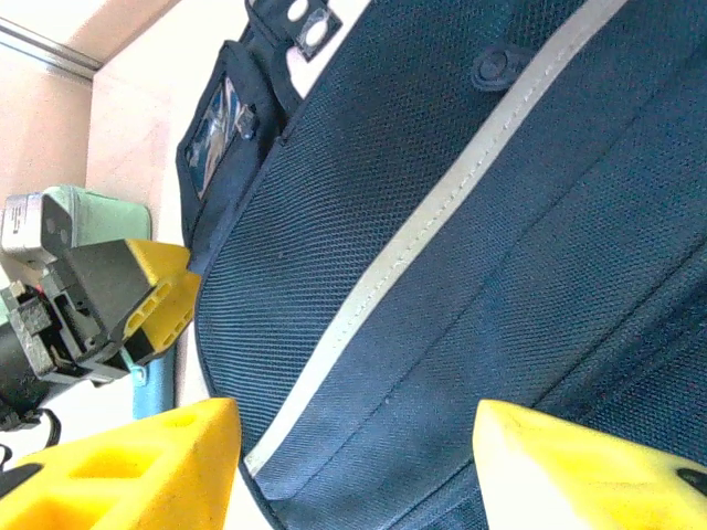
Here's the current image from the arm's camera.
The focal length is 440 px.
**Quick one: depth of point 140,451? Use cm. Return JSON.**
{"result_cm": 7.2}

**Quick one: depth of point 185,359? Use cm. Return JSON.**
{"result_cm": 45.2}

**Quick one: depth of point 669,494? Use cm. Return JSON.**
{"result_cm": 5.8}

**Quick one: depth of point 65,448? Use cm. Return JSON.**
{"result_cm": 6.9}

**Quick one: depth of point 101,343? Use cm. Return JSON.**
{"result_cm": 24.2}

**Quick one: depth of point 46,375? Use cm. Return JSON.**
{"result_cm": 23.1}

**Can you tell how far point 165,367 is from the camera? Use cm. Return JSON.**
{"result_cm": 45.1}

